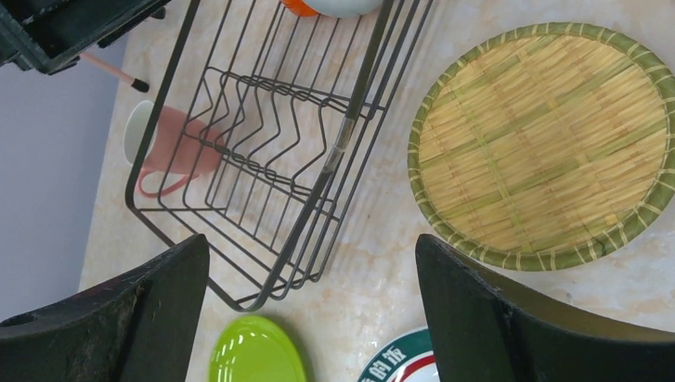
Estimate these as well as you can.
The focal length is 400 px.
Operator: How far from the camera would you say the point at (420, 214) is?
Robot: 352 mm
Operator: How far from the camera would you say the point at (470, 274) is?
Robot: 103 mm
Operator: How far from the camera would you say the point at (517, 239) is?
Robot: 286 mm
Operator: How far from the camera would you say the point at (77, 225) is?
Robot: 781 mm
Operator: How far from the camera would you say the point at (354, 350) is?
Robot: 368 mm
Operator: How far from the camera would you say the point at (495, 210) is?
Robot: 301 mm
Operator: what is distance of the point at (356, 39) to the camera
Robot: 428 mm
